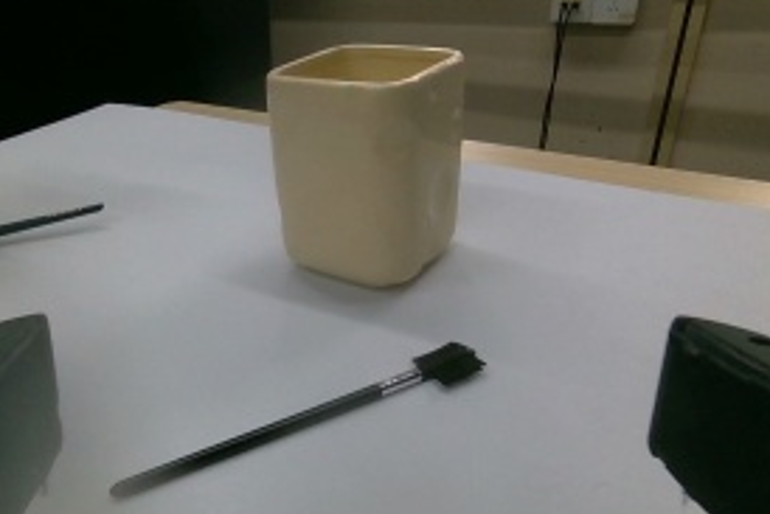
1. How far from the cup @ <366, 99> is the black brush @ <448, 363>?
0.123 m.
